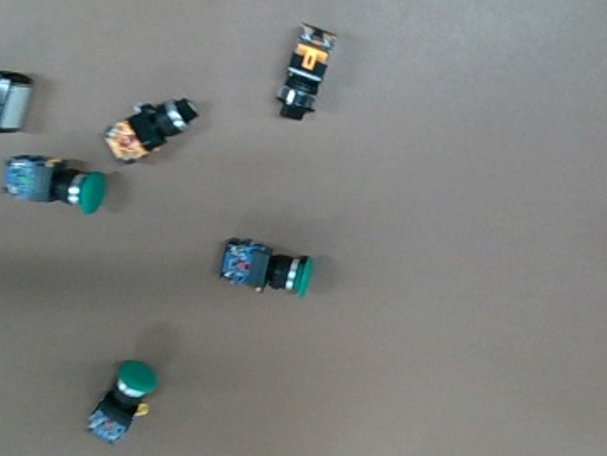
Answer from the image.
How far is pixel <594, 229> from me, looking through this camera? Report lengths in mm. Answer in a sentence. -> The picture puts pixel <594, 229> at a depth of 577 millimeters.
How far does pixel <461, 315> sit from pixel <174, 352>? Report lengths in mm. Answer in a sentence. -> Pixel <461, 315> lies at a distance from pixel <174, 352> of about 277 millimeters.
Find any scattered green-capped push buttons. Give the pixel, then the depth in mm. -> <266, 268>, 575 millimeters
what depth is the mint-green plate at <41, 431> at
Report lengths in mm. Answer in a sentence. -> I can't answer that: there isn't a mint-green plate in the photo.
